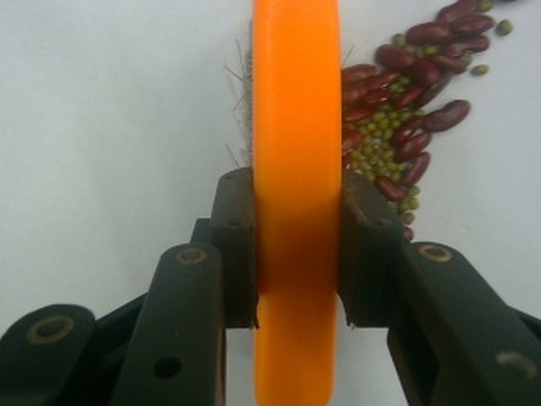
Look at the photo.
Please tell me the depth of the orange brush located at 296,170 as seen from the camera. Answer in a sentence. The camera is 88 millimetres from the orange brush located at 296,170.
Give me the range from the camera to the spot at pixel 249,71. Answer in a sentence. It's roughly 156 millimetres from the lens.
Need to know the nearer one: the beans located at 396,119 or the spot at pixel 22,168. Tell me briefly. Should be the beans located at 396,119.
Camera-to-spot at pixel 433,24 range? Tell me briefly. Around 143 millimetres.
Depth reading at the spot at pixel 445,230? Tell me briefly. Close to 152 millimetres.
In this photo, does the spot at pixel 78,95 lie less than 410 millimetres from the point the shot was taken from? yep
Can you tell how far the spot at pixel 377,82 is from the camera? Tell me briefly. Roughly 146 millimetres.
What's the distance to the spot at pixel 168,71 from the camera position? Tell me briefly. Estimated at 161 millimetres.
